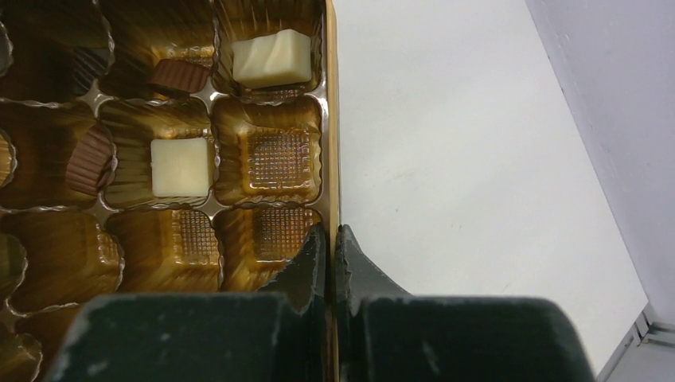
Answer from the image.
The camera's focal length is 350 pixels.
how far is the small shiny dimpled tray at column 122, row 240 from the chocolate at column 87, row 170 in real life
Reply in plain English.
My estimate is 0.035m.
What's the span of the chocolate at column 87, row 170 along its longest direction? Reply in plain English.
0.028m end to end.
